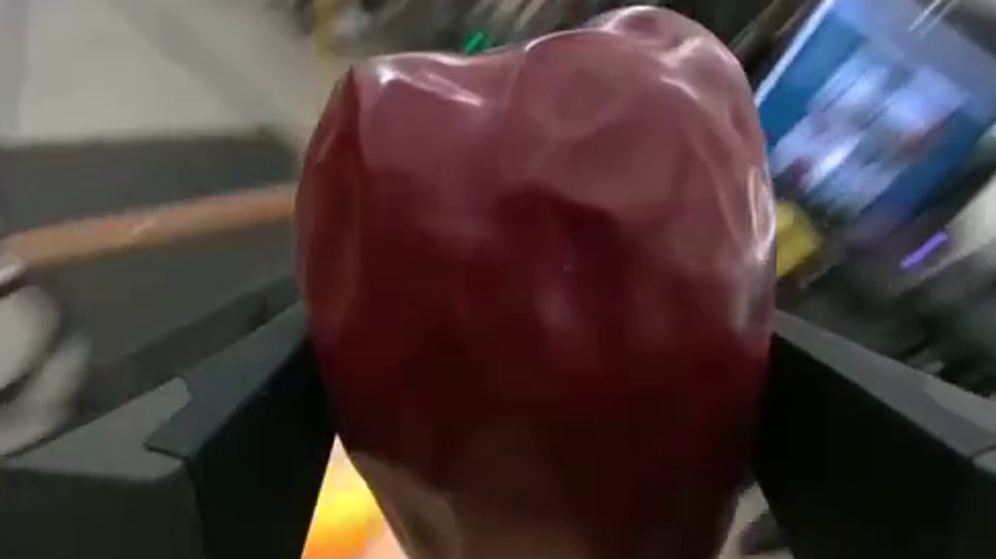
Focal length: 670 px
tool tip to the red apple @ 535,203 (cm)	4
